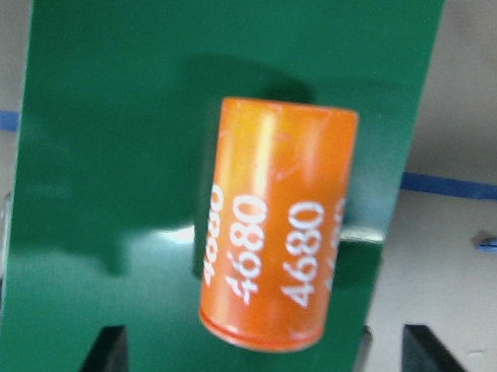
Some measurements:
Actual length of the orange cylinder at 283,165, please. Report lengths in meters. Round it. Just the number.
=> 0.08
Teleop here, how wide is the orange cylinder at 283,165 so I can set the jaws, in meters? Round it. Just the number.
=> 0.04
